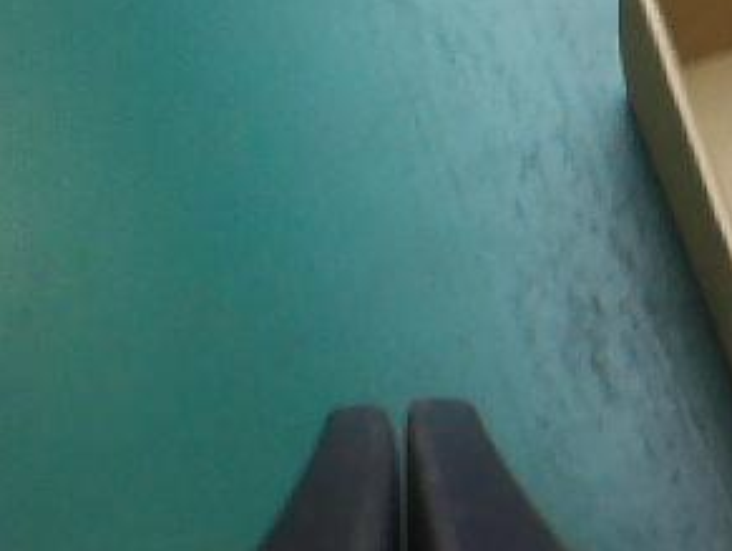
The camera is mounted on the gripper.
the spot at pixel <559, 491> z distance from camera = 16.1 inches
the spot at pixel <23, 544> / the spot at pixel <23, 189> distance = 5.0 inches
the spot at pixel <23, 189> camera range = 18.3 inches
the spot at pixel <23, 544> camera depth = 17.1 inches
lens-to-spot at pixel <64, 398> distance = 17.5 inches
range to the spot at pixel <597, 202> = 16.9 inches
